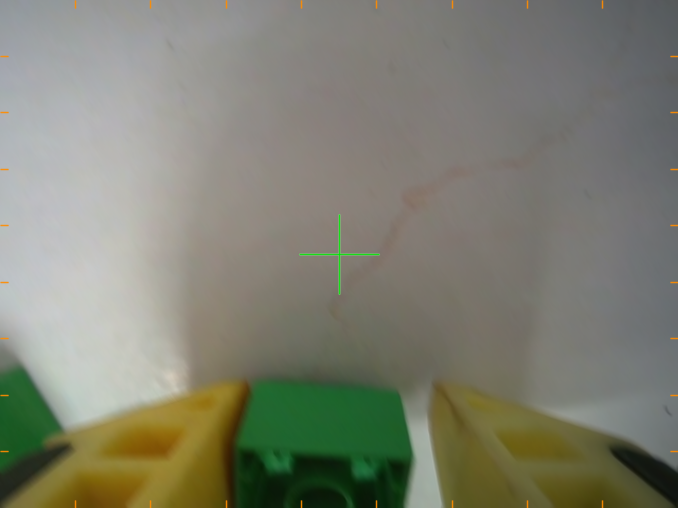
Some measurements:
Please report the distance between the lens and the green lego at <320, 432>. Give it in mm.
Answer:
76 mm
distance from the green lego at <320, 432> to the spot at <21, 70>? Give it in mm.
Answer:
84 mm
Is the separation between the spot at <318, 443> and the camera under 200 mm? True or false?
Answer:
true
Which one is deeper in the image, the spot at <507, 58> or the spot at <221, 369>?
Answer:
the spot at <221, 369>
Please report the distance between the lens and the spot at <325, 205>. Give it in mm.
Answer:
80 mm
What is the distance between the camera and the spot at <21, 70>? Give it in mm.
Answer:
73 mm
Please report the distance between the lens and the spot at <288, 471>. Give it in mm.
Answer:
80 mm
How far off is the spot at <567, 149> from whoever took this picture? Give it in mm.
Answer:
76 mm
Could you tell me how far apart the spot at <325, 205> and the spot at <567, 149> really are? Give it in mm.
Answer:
46 mm
